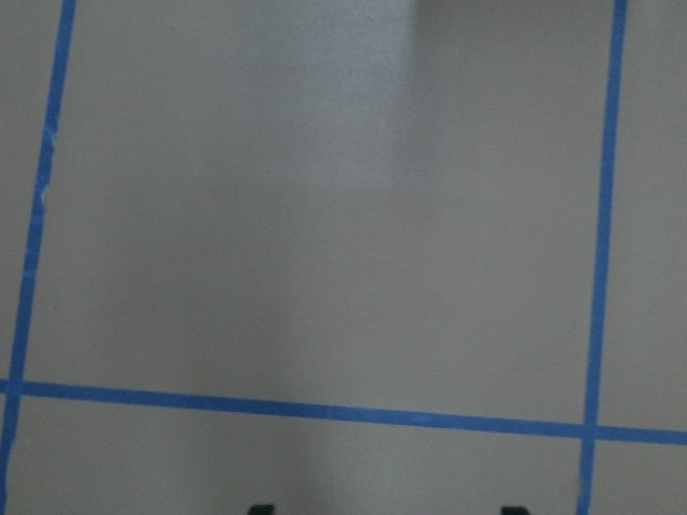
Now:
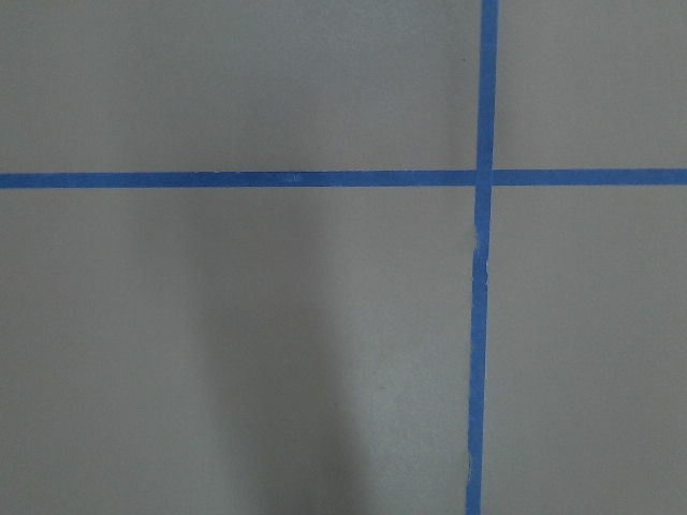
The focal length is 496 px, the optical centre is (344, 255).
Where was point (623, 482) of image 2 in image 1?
out of view
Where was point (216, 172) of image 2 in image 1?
[348, 406]
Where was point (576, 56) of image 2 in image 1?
[669, 334]
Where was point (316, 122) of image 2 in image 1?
[445, 370]
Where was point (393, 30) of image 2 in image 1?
[518, 297]
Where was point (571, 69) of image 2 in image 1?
[664, 344]
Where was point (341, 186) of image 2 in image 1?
[463, 429]
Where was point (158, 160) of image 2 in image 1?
[294, 391]
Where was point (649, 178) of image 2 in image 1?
out of view
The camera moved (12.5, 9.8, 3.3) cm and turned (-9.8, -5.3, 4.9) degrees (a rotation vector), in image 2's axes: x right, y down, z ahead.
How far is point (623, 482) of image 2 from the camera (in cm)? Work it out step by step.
In image 1: out of view, so can't triangulate
Depth ≈ 33.3 cm
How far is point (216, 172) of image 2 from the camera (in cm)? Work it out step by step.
In image 1: (348, 406)
Lens distortion: small
With the camera's turn undone = (348, 406) rotated by (9.8, 5.3, -4.9) degrees = (402, 315)
Parallax in x = 402 - 216 = 186 px
Pixels from centre = 402 - 344 = 58 px
Depth = (focal length * move right - pixels from centre * move ahead) / parallax = (496 * 12.5 - 58 * 3.3) / 186 = (6200 - 191.4) / 186 = 6008.6 / 186 = 32.3 cm
